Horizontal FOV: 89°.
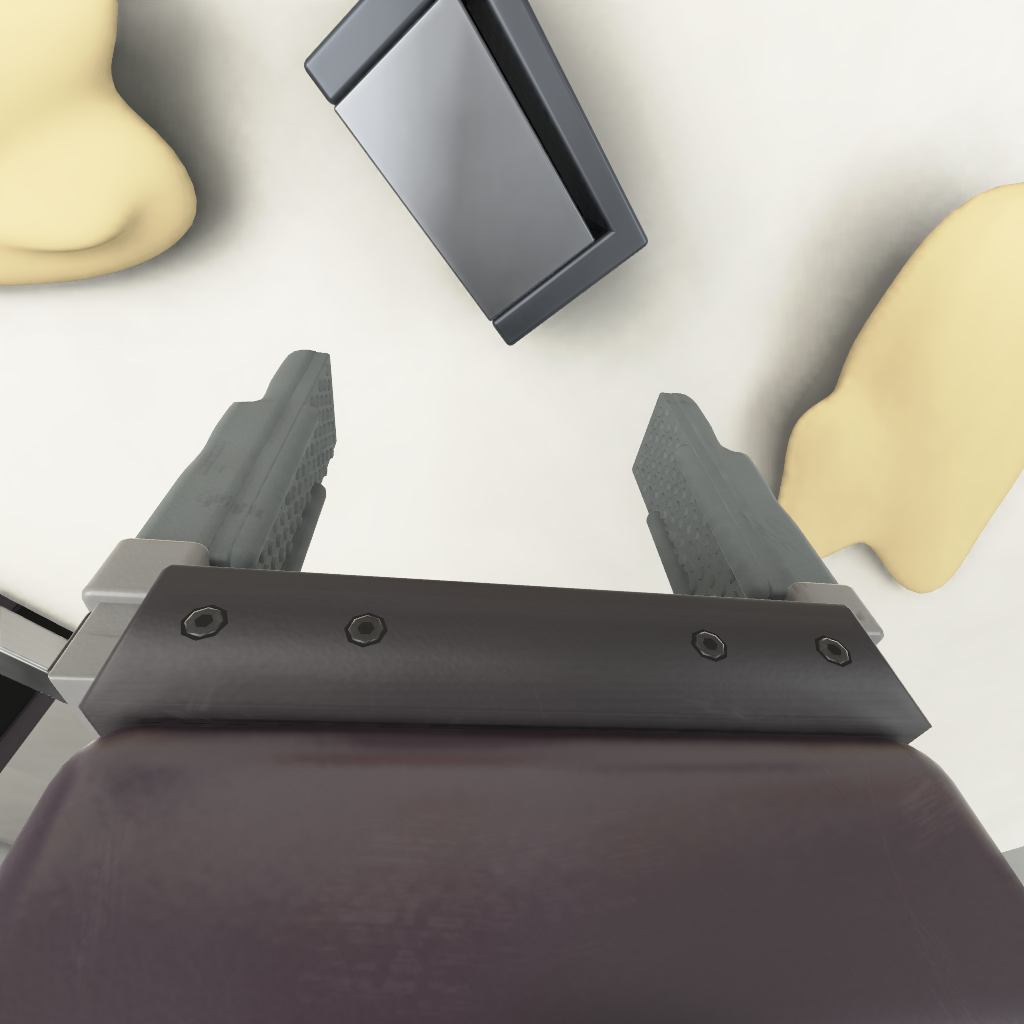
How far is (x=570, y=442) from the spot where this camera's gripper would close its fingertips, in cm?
13.5

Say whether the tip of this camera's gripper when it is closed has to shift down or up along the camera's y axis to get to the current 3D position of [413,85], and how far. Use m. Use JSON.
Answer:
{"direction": "up", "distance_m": 0.095}

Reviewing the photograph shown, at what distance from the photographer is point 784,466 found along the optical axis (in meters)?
0.280

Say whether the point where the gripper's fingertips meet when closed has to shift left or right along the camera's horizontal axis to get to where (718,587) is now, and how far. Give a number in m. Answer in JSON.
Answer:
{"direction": "right", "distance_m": 0.048}

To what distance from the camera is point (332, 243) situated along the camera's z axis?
21.9cm

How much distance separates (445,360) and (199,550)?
191mm

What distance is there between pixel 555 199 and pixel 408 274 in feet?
0.278

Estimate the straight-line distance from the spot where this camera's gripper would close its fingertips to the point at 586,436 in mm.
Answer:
137

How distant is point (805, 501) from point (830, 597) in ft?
0.734

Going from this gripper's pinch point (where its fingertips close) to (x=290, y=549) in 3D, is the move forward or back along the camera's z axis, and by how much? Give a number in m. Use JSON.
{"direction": "back", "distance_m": 0.040}

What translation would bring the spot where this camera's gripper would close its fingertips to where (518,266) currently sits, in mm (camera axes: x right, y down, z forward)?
(7, -57, 27)

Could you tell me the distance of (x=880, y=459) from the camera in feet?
0.845

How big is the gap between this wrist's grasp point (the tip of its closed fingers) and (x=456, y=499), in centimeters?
15.0

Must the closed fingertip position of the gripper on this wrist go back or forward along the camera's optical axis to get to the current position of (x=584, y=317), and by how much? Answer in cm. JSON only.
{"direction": "forward", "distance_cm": 9.2}

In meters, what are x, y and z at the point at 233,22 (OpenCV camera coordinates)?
(-0.096, -0.168, 0.178)

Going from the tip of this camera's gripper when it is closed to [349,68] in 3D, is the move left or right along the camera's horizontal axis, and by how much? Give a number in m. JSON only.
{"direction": "left", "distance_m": 0.041}

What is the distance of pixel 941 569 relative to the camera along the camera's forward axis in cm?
31.9

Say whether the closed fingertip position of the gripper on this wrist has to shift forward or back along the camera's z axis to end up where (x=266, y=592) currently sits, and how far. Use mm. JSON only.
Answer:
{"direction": "back", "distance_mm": 88}

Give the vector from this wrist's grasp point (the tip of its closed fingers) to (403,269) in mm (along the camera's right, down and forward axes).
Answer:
(-43, -78, 75)

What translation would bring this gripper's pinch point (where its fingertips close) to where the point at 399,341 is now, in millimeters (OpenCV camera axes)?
(-48, -52, 93)
